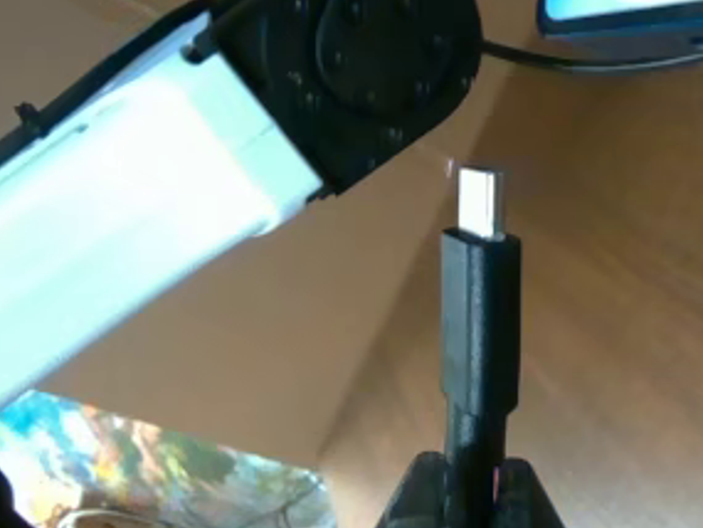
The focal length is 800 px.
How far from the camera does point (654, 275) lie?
1.746ft

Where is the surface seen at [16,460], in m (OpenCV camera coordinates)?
(-0.930, 0.548, 2.501)

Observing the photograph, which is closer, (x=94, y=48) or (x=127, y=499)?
(x=94, y=48)

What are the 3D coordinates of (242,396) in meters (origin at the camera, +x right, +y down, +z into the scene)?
(-0.116, 0.147, 0.948)

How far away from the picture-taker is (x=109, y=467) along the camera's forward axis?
2554 mm

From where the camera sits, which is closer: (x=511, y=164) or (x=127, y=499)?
(x=511, y=164)

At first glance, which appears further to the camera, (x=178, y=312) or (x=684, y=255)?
(x=178, y=312)

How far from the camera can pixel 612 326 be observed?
21.79 inches

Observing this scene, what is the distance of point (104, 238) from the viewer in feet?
0.791

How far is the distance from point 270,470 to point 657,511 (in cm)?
227.2

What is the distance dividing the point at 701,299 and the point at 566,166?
0.799ft

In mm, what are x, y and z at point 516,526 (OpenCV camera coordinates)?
(15, 24, 73)

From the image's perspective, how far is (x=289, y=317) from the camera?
92.6 centimetres

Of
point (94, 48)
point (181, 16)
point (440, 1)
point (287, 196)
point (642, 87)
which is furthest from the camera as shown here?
point (94, 48)

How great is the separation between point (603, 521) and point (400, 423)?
327 mm

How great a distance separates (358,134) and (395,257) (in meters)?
0.701

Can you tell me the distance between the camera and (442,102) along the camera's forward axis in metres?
0.222

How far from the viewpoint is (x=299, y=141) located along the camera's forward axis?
0.226m

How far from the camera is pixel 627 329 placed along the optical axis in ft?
1.768

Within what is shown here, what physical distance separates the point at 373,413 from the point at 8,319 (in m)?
0.654

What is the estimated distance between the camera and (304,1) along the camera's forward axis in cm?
21.0

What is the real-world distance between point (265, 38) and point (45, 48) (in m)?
0.639

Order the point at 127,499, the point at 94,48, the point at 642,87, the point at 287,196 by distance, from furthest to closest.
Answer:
the point at 127,499, the point at 94,48, the point at 642,87, the point at 287,196
